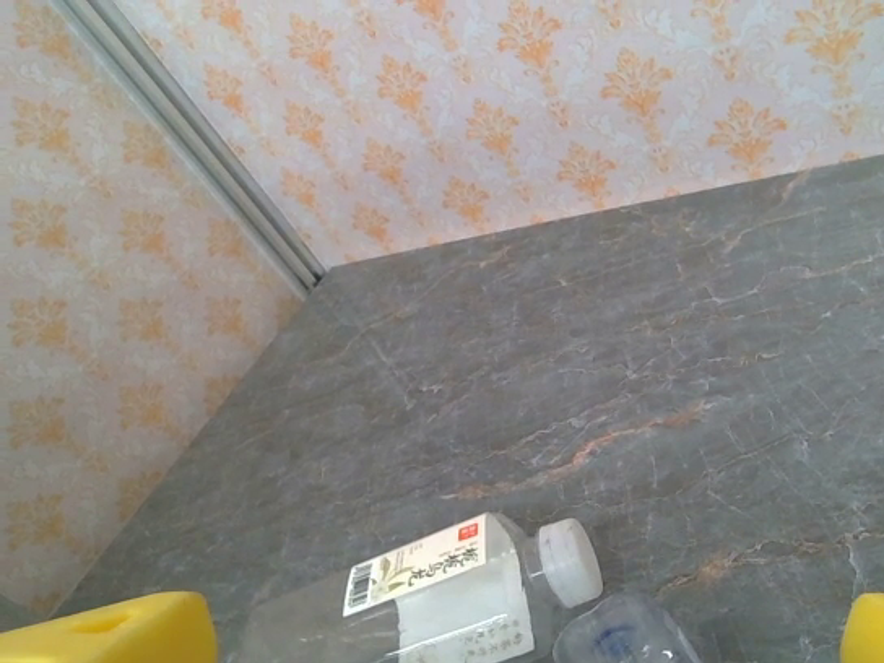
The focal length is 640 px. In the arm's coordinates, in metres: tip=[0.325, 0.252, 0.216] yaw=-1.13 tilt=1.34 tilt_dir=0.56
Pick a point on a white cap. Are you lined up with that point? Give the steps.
White cap: pixel (571, 563)
Where the gripper would land if it went straight down: below the picture
Error right in the picture ≈ -0.056 m
Error up in the picture ≈ 0.119 m
Picture right, in the arm's axes = (cos(yaw), sin(yaw)) = (cos(-1.13), sin(-1.13)) = (0.427, -0.904)
Picture up, in the arm's axes = (-sin(yaw), cos(yaw)) = (0.904, 0.427)
Move = error right × picture right + error up × picture up = -0.056 × (0.427, -0.904) + 0.119 × (0.904, 0.427) = (0.084, 0.101) m
New position = tip + move = (0.325, 0.252) + (0.084, 0.101) = (0.409, 0.353) m
Distance to move = √(0.084² + 0.101²) = 0.131 m
Lined up (within 0.02 m)? 0.131 ≥ 0.02, so no
